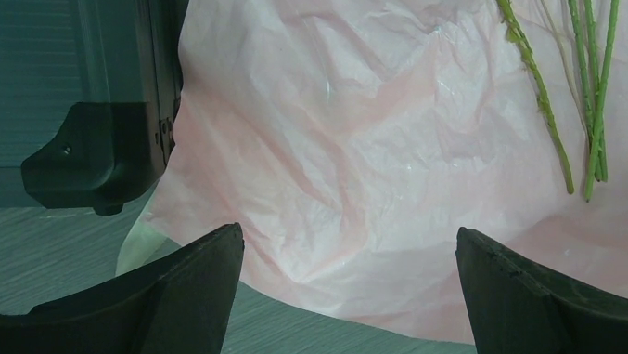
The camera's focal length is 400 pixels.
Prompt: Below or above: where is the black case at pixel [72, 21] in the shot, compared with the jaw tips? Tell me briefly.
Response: The black case at pixel [72, 21] appears above the jaw tips in the shot.

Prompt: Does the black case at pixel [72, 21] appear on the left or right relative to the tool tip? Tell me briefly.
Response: From what I can see, left.

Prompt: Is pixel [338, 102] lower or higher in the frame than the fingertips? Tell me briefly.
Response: In the frame, pixel [338, 102] appears higher than the fingertips.

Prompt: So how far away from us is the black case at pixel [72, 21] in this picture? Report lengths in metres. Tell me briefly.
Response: Maybe 0.164 m.

